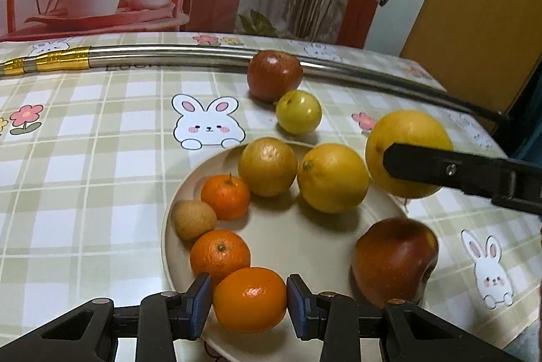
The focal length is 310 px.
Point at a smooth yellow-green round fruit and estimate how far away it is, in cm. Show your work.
Position in the image: (298, 111)
Edges: (276, 118), (321, 107)
Apparent size = sqrt((321 - 276)^2 + (118 - 107)^2) = 46 px
Physical size: about 4.8 cm
Distance from the camera = focal length * physical size / apparent size = 310 * 4.8 / 46 = 32.3 cm
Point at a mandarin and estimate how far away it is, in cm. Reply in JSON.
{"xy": [250, 299], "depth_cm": 13.3}
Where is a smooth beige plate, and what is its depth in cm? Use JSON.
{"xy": [295, 246], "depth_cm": 23.1}
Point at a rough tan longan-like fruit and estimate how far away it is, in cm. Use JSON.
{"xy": [195, 219], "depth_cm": 19.8}
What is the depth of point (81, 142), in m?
0.262
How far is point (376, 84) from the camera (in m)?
0.434
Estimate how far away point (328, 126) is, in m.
0.349
